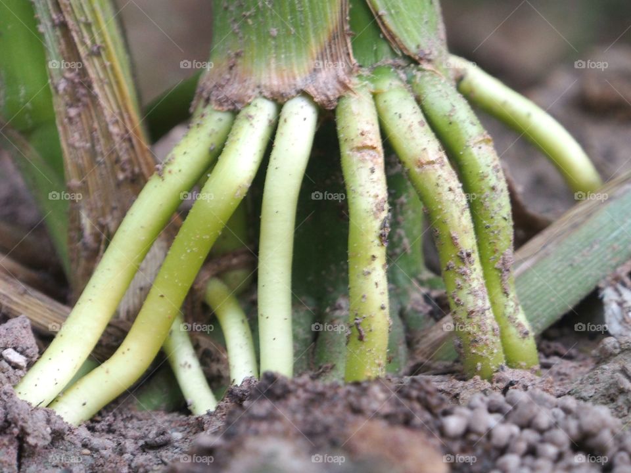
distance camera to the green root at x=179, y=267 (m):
0.16
